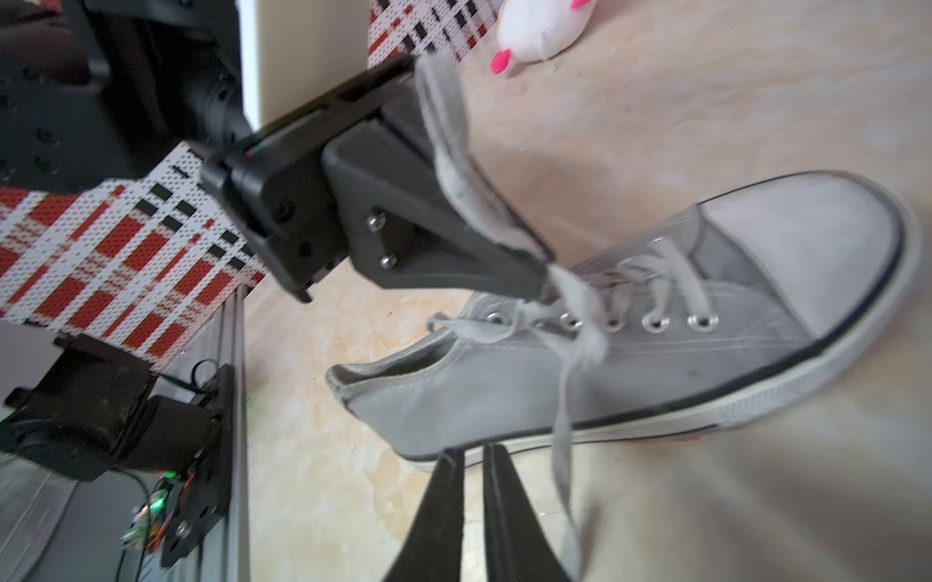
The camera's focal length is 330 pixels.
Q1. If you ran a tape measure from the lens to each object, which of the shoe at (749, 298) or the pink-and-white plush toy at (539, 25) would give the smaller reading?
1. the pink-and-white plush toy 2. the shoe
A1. 2

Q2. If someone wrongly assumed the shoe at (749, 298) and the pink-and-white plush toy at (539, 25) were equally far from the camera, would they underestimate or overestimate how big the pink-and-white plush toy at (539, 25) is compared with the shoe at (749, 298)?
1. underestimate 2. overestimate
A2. 1

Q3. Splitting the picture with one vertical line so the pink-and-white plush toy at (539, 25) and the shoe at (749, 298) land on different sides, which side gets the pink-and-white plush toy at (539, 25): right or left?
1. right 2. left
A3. 2

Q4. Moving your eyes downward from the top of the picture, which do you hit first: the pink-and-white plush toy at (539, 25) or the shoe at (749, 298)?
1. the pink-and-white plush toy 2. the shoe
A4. 1

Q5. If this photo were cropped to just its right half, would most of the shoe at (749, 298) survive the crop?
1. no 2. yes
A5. 2

